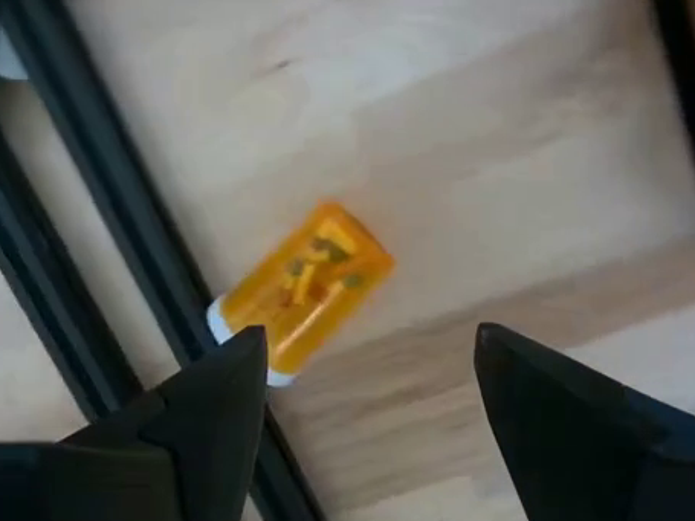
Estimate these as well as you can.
Operator: Need depth of the surface at (x=268, y=89) from the camera.
1) 11 centimetres 2) 5 centimetres 3) 21 centimetres
Robot: 3)
Operator: Report the depth value at the surface at (x=190, y=324).
1) 13 centimetres 2) 21 centimetres 3) 8 centimetres 4) 5 centimetres
Robot: 2)
Operator: Estimate the true distance between the surface at (x=627, y=87) and the surface at (x=42, y=202).
1) 18 centimetres 2) 26 centimetres
Robot: 2)
Operator: does the camera sit more than 40 centimetres from the surface at (x=627, y=87)
1) No 2) Yes
Robot: 1)
Operator: Give the depth of the surface at (x=400, y=413) relative to the camera.
1) 49 centimetres 2) 24 centimetres
Robot: 2)
Operator: camera to the surface at (x=42, y=202) distance pls
1) 22 centimetres 2) 15 centimetres
Robot: 1)
Operator: Guess how far the surface at (x=628, y=83) is from the lens.
1) 20 centimetres 2) 36 centimetres
Robot: 1)
